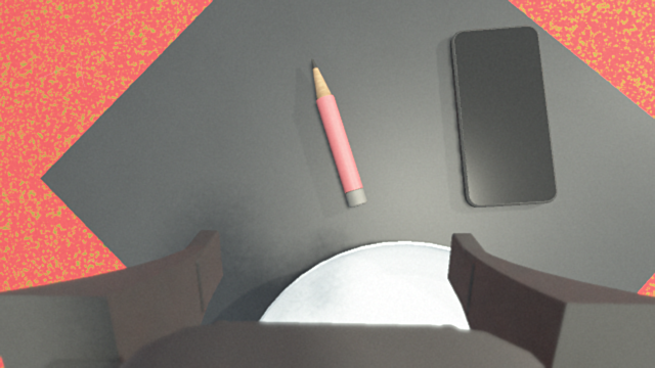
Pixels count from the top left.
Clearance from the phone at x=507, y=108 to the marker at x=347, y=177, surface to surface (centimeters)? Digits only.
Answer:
8.0
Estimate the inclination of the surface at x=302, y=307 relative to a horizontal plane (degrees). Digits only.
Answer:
30
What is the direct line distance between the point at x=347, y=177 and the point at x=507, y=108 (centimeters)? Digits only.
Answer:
14.2
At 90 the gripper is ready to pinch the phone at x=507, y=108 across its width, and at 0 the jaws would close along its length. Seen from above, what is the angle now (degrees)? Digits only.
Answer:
86
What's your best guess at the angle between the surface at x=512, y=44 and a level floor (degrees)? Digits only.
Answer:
0
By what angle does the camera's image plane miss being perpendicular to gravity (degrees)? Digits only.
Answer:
6
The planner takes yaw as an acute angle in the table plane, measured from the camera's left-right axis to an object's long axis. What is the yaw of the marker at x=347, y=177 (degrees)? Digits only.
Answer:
73
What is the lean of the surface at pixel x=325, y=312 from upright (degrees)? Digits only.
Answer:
90
